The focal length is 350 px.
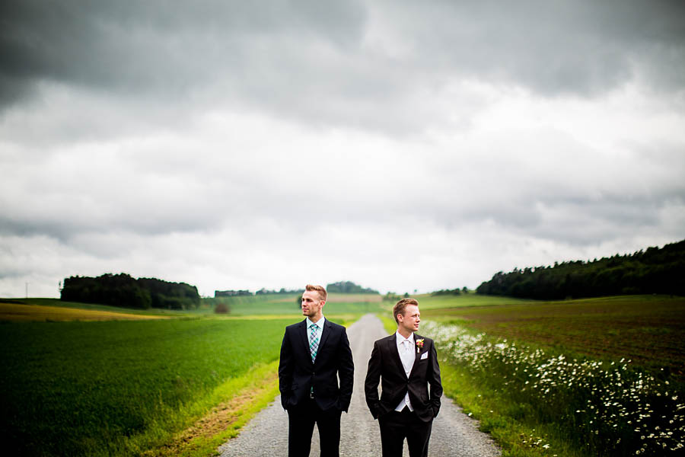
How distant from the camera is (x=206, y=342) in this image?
29.4 m

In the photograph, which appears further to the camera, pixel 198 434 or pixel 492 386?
pixel 492 386

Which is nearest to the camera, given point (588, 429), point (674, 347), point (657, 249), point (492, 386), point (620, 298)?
point (588, 429)

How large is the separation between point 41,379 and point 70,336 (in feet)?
65.1

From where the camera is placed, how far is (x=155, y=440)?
7562 mm

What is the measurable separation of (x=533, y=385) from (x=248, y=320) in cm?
5976

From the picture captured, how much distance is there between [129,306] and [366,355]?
230 ft

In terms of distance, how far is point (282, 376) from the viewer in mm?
4449

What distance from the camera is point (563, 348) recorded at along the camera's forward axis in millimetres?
18719

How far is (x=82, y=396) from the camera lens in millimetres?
12977

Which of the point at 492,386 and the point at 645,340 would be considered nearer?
the point at 492,386

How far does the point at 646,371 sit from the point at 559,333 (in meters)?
18.8

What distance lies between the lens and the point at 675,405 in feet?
24.4

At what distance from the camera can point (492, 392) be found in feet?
34.8

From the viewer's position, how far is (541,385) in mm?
10109

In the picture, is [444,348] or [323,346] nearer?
[323,346]

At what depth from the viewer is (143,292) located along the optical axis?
74.4 meters

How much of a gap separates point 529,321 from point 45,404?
44.8 m

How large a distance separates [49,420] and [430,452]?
11.4 metres

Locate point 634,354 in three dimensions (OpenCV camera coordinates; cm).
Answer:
(1321, 570, 1597)

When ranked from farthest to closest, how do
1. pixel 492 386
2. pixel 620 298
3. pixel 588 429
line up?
1. pixel 620 298
2. pixel 492 386
3. pixel 588 429

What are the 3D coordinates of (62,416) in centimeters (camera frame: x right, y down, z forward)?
(-865, 581, 1091)

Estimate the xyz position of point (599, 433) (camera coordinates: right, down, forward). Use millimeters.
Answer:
(5109, 4080, 7016)
